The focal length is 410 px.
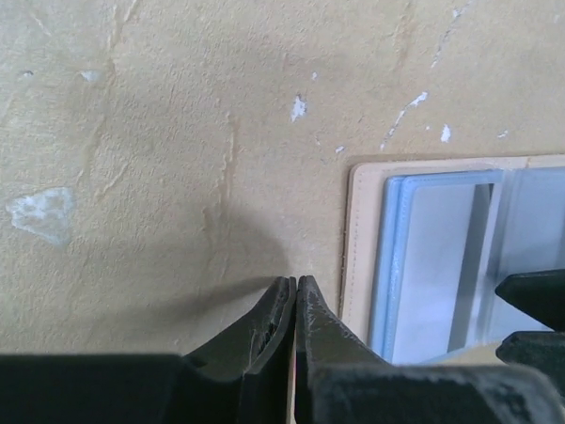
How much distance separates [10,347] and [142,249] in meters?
0.05

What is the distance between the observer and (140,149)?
126mm

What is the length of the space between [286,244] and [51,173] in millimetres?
79

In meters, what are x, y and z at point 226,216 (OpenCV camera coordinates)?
(-0.019, 0.002, 0.142)

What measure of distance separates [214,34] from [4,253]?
88 mm

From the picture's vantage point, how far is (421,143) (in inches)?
6.54

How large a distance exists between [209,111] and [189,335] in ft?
0.26

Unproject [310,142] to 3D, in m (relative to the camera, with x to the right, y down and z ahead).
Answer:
(0.011, -0.025, 0.147)

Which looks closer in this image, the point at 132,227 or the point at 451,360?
the point at 132,227

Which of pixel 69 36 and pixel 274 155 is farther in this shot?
pixel 274 155

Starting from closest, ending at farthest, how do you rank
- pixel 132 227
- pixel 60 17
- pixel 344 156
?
pixel 60 17, pixel 132 227, pixel 344 156

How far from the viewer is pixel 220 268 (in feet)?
0.48

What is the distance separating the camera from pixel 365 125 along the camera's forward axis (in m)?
0.15

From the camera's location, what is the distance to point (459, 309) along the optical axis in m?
0.19

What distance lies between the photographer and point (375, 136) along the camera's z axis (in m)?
0.16

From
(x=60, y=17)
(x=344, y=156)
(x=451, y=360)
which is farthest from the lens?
(x=451, y=360)

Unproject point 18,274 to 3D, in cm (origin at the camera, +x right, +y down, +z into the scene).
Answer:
(-7.6, 1.8, 12.3)

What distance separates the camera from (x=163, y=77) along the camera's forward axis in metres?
0.12

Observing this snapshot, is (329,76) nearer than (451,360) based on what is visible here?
Yes

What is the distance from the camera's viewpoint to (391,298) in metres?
0.17

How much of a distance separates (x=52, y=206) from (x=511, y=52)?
19.0 cm

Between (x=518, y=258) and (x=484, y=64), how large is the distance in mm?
96

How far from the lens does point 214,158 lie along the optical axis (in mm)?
136
